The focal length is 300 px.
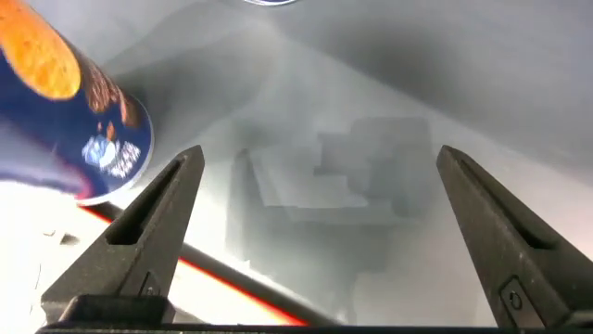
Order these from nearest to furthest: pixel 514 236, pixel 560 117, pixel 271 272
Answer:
pixel 514 236, pixel 271 272, pixel 560 117

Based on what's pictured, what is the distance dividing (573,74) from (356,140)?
16.5 cm

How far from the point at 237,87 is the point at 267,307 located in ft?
0.423

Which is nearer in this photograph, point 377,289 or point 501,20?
point 377,289

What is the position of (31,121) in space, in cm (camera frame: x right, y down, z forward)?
(-8.6, -1.6, 9.9)

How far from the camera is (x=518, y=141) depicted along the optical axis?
19.7 cm

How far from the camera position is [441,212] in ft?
0.591

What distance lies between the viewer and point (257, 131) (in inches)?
7.19

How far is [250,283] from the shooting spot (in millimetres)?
162

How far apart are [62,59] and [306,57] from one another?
13.1 cm

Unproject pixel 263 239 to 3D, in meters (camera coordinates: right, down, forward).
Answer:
(-0.018, 0.039, 0.166)

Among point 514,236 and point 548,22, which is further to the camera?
point 548,22

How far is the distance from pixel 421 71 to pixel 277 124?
10.3cm

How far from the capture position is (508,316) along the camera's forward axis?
0.085 meters

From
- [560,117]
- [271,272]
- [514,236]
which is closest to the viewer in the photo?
[514,236]

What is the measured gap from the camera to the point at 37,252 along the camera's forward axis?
167 mm

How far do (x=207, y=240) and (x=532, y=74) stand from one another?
23.9 centimetres

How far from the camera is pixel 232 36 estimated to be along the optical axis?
199 mm

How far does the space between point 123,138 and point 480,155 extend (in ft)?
0.675

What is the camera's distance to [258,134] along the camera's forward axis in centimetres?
18.2

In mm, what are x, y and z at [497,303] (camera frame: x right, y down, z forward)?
(59, 40, 90)

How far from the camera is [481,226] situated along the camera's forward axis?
0.320ft
